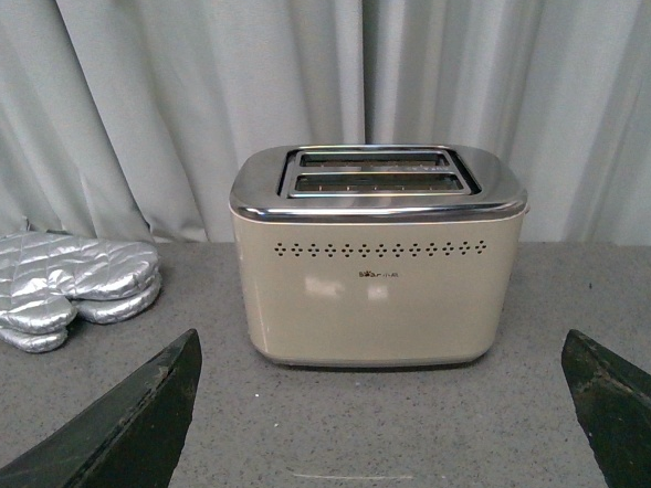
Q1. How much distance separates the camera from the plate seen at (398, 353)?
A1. I don't see any plate in this image.

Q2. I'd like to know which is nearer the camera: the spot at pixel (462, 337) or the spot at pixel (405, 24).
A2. The spot at pixel (462, 337)

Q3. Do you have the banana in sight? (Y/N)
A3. N

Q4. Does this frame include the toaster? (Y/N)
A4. Y

